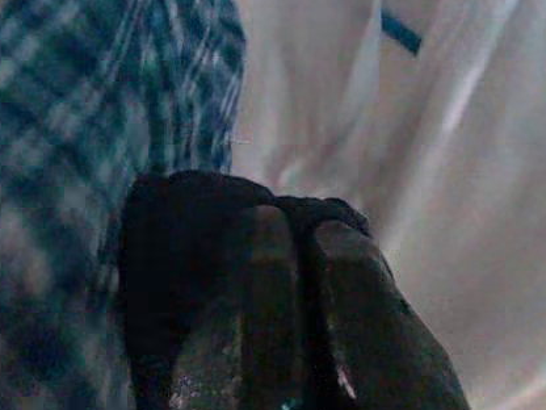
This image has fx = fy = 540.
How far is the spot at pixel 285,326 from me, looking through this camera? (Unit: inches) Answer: Maybe 2.5 inches.
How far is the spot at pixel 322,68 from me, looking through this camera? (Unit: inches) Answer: Maybe 13.8 inches.
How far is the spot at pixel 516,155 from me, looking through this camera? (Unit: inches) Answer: Maybe 10.6 inches.
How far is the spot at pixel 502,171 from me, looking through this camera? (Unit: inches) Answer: Maybe 10.8 inches.
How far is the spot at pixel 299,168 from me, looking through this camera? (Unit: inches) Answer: Maybe 15.6 inches.
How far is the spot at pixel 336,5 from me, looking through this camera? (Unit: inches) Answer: Maybe 12.7 inches.
